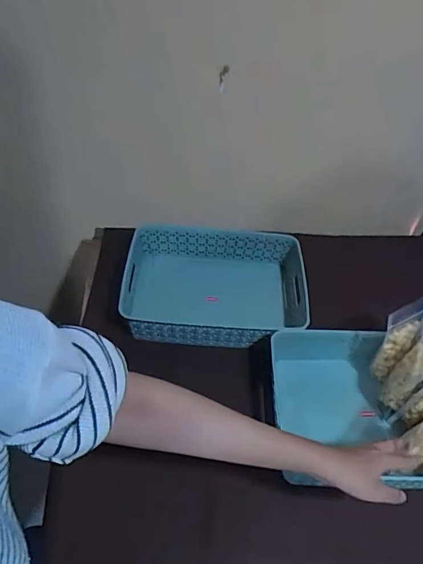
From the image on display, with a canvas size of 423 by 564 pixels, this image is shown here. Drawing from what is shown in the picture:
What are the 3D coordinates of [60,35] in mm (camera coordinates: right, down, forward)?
(-229, -375, 678)

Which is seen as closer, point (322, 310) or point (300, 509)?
point (300, 509)

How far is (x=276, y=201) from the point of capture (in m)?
1.026

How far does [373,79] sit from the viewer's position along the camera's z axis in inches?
24.37

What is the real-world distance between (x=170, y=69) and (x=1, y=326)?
19.03 inches

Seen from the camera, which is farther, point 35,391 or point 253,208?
point 253,208

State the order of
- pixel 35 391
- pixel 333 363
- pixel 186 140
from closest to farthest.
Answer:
1. pixel 35 391
2. pixel 333 363
3. pixel 186 140

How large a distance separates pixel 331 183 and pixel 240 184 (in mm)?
193

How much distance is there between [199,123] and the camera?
2.647ft

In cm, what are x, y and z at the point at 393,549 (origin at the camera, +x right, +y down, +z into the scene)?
(30.0, 44.2, 73.8)

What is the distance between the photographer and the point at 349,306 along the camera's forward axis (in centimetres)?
107.6

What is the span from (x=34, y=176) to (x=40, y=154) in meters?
0.077

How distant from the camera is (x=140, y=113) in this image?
78.6 centimetres

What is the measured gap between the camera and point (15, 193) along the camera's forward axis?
1084 millimetres

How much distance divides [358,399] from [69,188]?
77.2cm

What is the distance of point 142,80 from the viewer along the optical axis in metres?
0.682

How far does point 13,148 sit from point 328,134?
0.670 meters

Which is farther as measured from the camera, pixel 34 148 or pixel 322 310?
pixel 322 310

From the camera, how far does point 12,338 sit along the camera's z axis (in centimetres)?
29.7

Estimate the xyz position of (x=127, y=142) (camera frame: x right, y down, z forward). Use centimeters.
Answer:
(-16.6, -27.7, 88.4)

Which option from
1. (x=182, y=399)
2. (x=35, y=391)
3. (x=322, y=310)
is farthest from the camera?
(x=322, y=310)

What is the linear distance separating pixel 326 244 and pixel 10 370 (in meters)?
0.853

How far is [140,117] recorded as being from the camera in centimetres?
80.1
